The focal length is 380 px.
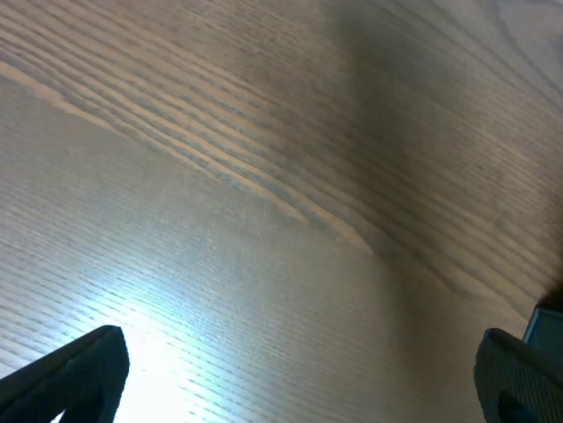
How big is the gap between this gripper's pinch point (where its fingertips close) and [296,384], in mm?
229

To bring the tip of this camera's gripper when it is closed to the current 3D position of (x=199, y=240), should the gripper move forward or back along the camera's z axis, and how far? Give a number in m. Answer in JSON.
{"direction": "forward", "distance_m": 0.198}

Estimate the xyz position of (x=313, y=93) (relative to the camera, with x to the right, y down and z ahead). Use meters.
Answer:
(0.026, -0.096, 0.308)

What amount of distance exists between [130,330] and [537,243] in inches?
13.76

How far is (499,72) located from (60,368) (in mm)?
382

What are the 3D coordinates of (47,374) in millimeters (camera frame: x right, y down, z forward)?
(-42, 29, 70)

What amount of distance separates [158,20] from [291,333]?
262 mm

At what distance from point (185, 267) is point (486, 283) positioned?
0.831 feet

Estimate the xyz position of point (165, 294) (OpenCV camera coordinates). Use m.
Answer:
(-0.086, 0.062, 0.289)

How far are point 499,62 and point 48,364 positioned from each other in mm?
387

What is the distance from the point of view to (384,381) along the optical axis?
308 millimetres

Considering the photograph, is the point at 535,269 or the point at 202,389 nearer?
the point at 202,389

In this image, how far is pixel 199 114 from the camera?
0.971ft

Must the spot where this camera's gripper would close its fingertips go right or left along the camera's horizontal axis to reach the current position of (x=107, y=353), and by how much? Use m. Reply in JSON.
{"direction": "left", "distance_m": 0.044}

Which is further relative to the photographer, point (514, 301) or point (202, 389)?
point (514, 301)

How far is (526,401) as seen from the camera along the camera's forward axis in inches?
2.89

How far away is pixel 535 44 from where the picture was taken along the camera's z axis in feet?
1.10

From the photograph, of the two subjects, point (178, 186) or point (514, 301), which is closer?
point (178, 186)

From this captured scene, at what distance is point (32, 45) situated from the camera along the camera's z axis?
0.28m

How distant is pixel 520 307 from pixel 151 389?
314mm

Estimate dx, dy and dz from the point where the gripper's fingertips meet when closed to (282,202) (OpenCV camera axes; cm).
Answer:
(-0.3, -4.1, 20.7)

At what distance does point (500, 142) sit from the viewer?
0.33 metres

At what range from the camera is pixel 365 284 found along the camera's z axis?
30.9cm

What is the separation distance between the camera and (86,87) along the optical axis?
0.29m

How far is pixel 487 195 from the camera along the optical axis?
325 millimetres
